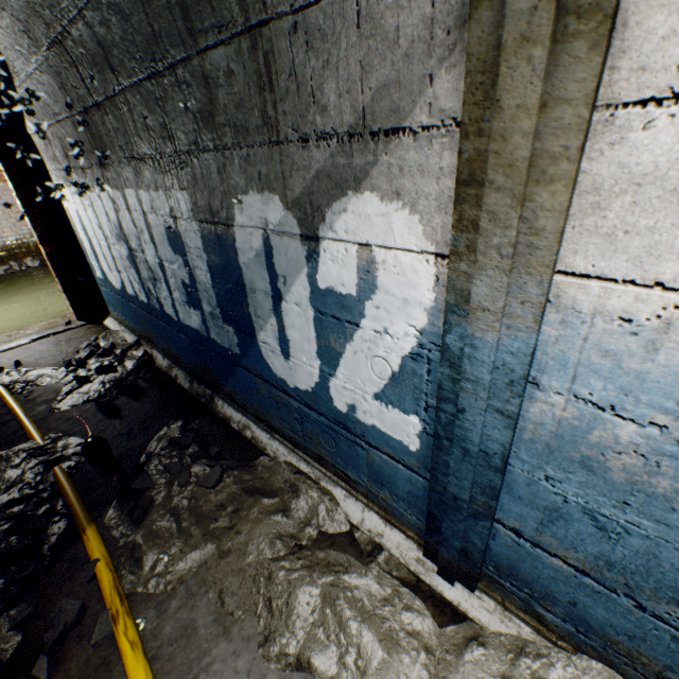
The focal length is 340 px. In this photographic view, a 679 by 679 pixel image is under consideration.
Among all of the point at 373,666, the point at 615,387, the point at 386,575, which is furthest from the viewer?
the point at 386,575

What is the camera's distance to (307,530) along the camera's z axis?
1.94m

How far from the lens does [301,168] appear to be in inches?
49.1

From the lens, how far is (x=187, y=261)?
2258 millimetres

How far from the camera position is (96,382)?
10.9 ft

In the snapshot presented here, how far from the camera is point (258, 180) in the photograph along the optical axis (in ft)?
4.73

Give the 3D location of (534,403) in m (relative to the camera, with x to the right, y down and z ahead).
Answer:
(0.58, 0.19, 1.01)

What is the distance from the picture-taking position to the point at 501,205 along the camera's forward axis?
0.79m

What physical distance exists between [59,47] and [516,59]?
2726 mm

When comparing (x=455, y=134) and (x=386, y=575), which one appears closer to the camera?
(x=455, y=134)

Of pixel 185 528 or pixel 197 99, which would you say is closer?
pixel 197 99

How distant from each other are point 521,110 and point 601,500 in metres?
1.05

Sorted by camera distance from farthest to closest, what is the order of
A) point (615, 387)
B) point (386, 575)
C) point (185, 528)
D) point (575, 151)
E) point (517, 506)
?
point (185, 528), point (386, 575), point (517, 506), point (615, 387), point (575, 151)

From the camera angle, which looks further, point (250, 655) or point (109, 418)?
point (109, 418)

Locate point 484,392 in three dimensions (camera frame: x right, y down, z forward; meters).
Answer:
(0.44, 0.16, 1.03)

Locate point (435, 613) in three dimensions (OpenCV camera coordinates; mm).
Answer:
(443, 1265, 1566)

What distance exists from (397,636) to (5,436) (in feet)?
11.1

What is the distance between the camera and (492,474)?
3.85 ft

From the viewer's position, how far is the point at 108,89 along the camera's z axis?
6.49 feet

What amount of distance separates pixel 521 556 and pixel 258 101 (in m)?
1.97

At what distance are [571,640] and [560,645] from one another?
53 millimetres

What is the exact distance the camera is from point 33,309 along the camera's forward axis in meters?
6.80

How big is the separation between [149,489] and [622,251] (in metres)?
2.62
